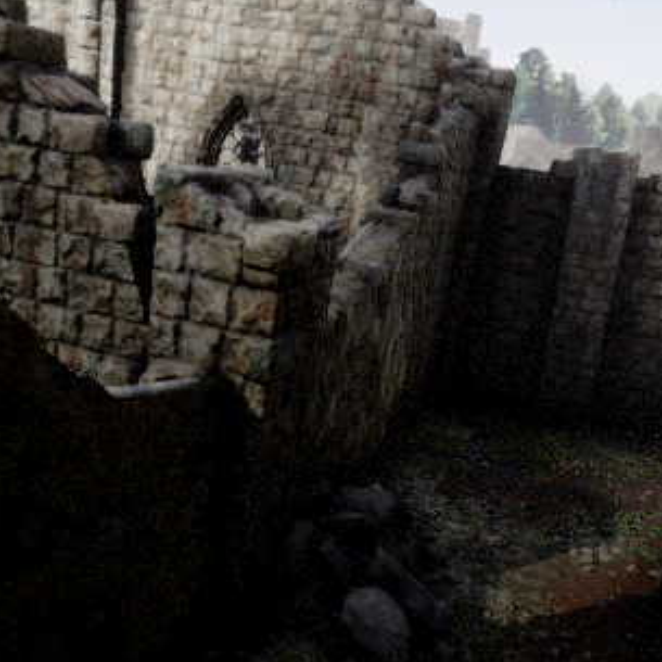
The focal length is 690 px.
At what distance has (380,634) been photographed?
291 inches

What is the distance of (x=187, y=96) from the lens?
697 inches

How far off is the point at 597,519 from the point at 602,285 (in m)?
6.52

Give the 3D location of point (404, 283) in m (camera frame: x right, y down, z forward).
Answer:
(1.35, -0.83, 12.17)

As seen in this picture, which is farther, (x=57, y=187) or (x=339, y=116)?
(x=339, y=116)

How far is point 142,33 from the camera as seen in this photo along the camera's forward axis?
58.8 feet

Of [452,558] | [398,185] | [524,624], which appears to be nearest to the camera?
[524,624]

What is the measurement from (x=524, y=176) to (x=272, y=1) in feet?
23.1

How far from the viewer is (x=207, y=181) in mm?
7020

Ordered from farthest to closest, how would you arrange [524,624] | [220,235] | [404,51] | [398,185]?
[404,51], [398,185], [524,624], [220,235]

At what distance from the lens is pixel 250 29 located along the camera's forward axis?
54.9 ft

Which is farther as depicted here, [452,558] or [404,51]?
[404,51]

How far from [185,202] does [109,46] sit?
1318 cm

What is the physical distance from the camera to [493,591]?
350 inches

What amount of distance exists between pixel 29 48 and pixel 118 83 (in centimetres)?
1131

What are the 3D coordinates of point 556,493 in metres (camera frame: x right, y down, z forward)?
(4.14, 2.97, 12.18)

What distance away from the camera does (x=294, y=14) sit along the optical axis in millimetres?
16251

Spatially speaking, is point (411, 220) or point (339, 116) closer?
point (411, 220)

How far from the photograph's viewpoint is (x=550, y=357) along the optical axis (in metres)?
16.4

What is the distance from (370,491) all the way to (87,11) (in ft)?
46.7

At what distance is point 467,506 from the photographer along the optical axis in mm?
11201

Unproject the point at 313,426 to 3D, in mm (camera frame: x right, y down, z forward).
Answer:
(-184, 1244, 9003)

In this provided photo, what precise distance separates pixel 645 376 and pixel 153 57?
47.6 feet
